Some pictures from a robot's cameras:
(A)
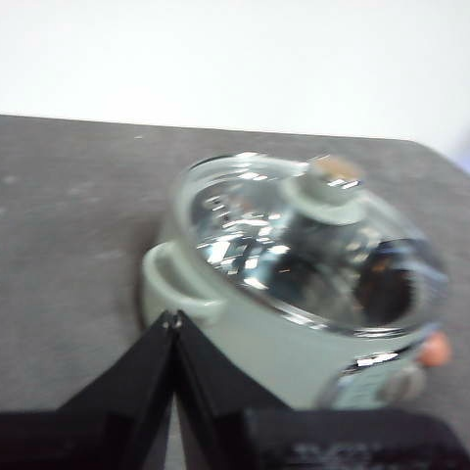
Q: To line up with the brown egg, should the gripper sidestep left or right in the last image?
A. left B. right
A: B
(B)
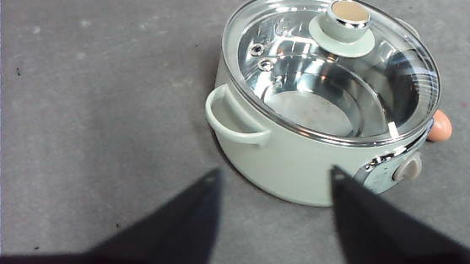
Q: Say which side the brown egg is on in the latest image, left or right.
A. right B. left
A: A
